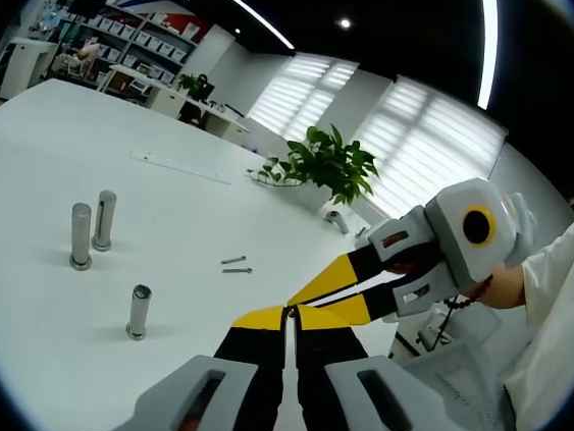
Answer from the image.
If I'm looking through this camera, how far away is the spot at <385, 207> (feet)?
I'd say 7.6 feet.

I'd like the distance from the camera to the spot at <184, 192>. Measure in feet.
I'd say 1.3 feet.

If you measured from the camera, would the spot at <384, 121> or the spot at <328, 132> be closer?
The spot at <384, 121> is the nearer one.

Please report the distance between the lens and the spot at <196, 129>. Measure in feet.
Its depth is about 3.1 feet.

